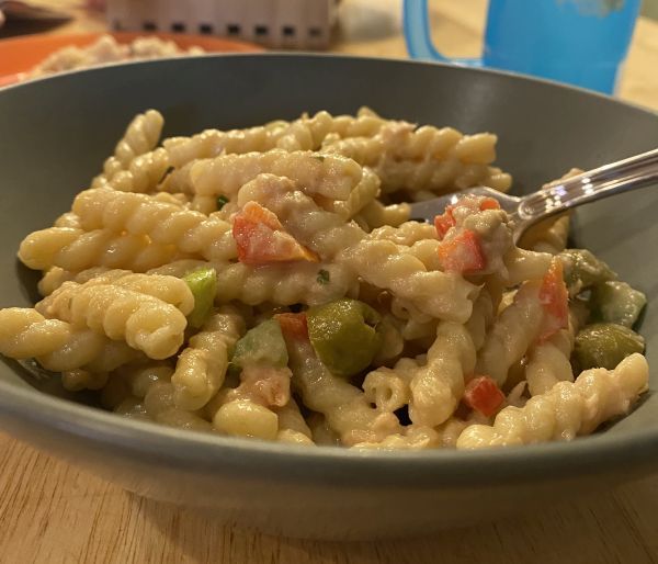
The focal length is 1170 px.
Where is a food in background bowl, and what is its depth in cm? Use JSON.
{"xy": [109, 54], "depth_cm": 55.3}
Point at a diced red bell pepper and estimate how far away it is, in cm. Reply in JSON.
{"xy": [265, 238], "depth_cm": 31.2}
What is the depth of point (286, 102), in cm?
43.5
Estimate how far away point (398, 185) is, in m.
0.388
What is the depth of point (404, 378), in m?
0.303
